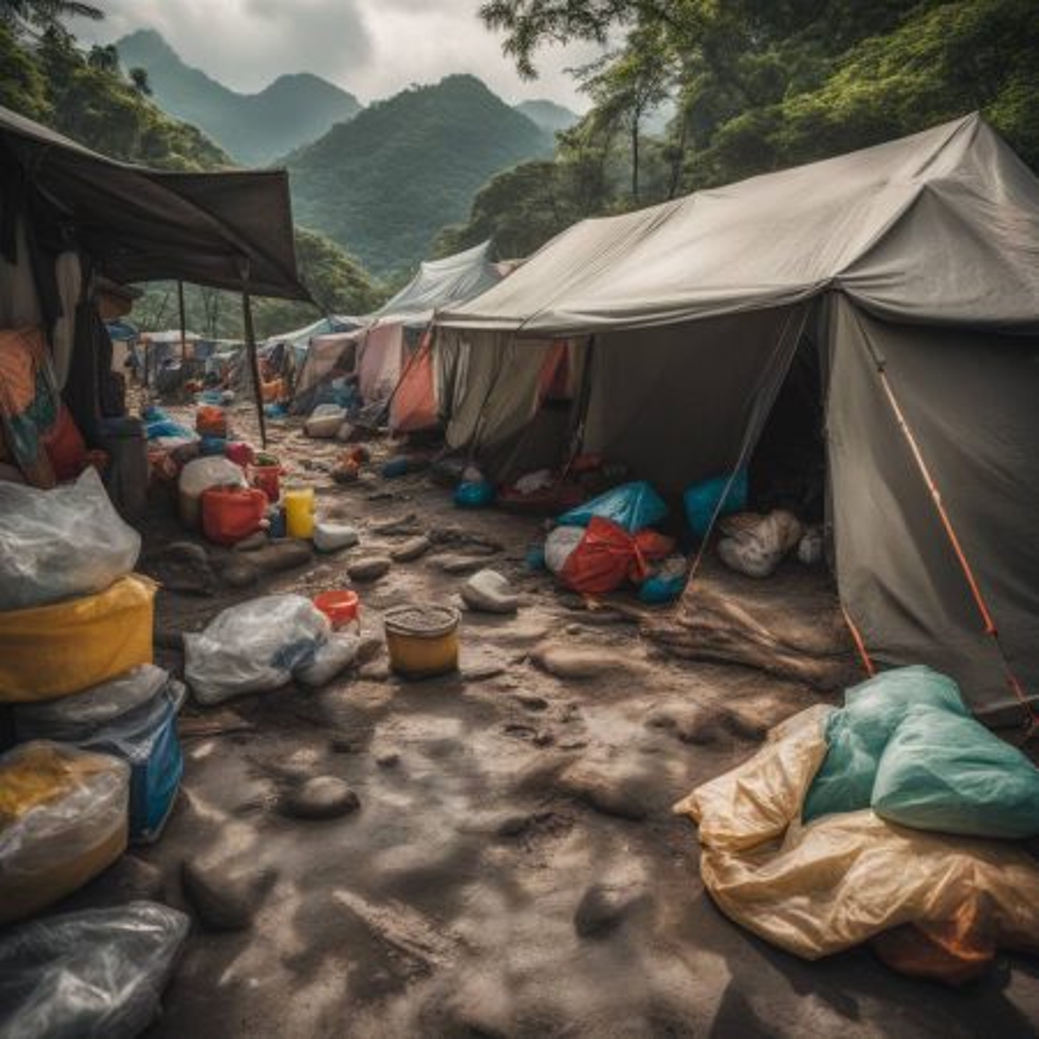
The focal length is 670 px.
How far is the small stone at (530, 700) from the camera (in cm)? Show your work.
Edge pixels: (515, 696), (547, 707)
True size: about 20.1 cm
Size in pixels = sqrt((547 - 515)^2 + (707 - 696)^2) = 34 px
Distance from the camera = focal length * true size / size in pixels = 670 * 20.1 / 34 = 396.1 cm
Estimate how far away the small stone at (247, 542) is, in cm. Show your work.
Edge pixels: (232, 550), (266, 532)
True size: about 35.6 cm
Size in pixels = sqrt((266 - 232)^2 + (550 - 532)^2) = 38 px
Distance from the camera = focal length * true size / size in pixels = 670 * 35.6 / 38 = 627.7 cm
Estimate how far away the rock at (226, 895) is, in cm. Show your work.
Edge pixels: (181, 883), (262, 883)
True size: about 28.8 cm
Size in pixels = 262 - 181 = 81 px
Distance from the camera = focal length * true size / size in pixels = 670 * 28.8 / 81 = 238.2 cm
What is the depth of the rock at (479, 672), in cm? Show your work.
Edge pixels: (459, 675), (506, 671)
True size: about 29.7 cm
Size in pixels = sqrt((506 - 459)^2 + (675 - 671)^2) = 47 px
Distance from the camera = focal length * true size / size in pixels = 670 * 29.7 / 47 = 423.4 cm
